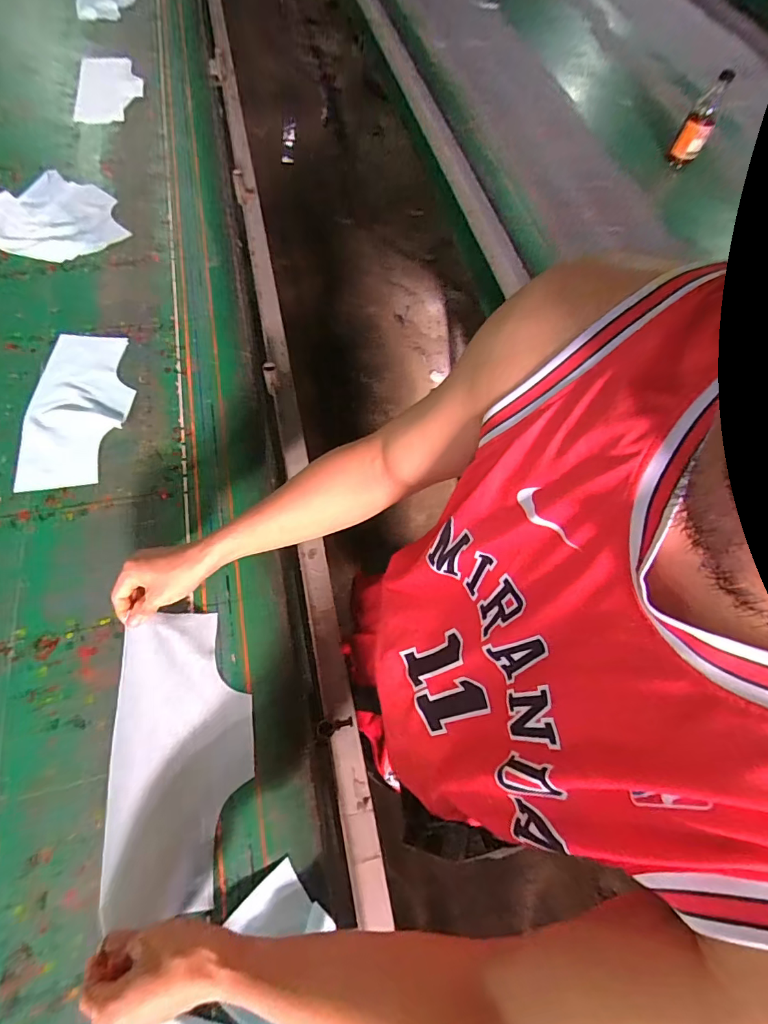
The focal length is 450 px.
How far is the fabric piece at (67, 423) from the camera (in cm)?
71.0
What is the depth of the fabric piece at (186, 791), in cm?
50.5
